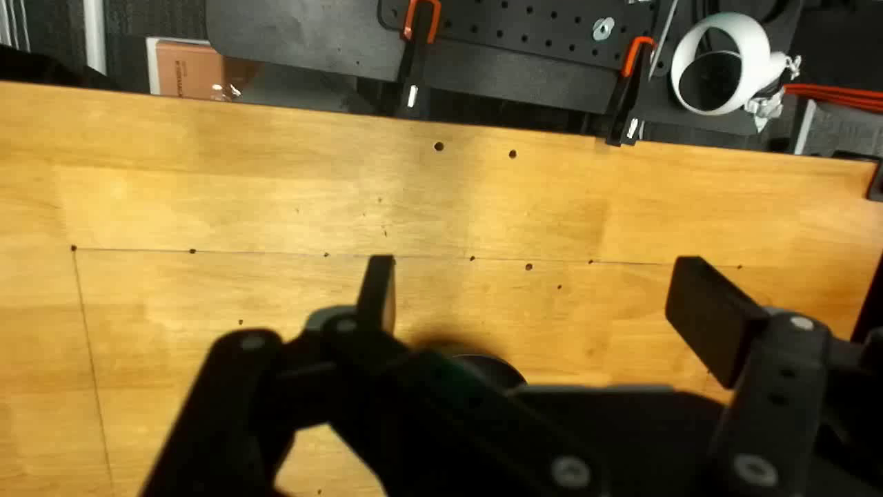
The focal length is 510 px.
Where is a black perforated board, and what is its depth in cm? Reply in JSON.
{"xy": [541, 28], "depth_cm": 54.3}
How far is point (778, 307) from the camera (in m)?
0.733
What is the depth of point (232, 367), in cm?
9.7
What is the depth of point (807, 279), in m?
0.728
